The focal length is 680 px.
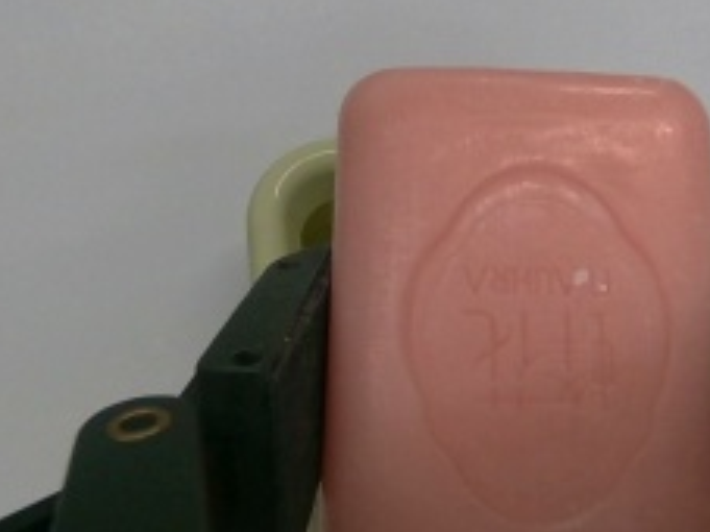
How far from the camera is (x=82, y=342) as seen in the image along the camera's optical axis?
18.2cm

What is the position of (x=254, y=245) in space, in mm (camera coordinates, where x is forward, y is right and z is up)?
(154, -21, 5)

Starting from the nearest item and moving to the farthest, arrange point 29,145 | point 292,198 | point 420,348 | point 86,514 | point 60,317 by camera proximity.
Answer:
point 86,514, point 420,348, point 292,198, point 60,317, point 29,145

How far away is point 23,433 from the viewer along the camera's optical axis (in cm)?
17.4

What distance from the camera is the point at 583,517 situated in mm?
74

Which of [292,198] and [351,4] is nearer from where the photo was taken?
[292,198]

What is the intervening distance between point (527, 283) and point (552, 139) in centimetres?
1.9

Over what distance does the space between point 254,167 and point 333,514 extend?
0.135m

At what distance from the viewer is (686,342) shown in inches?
3.03

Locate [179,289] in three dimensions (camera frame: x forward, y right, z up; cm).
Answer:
(18.6, -4.5, -0.6)

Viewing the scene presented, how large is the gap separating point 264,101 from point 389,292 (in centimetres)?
14.0

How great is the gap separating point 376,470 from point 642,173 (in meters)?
0.048

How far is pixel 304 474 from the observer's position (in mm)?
79

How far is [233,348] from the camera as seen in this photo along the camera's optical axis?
0.244 ft

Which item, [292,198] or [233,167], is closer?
[292,198]

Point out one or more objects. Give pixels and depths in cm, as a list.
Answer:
- soap (536, 364): 7.7 cm

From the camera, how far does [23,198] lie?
200 millimetres

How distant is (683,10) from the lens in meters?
0.212
